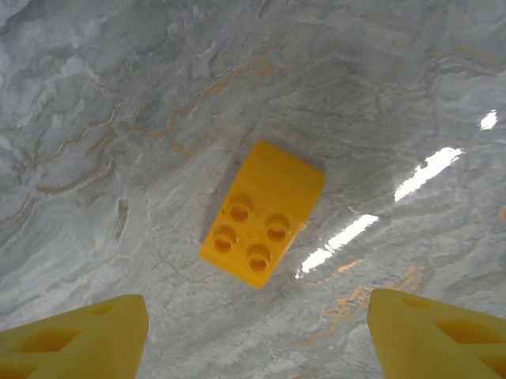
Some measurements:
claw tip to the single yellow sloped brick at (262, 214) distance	3.7 cm
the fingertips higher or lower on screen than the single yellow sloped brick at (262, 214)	lower
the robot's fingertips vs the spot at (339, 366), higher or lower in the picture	higher
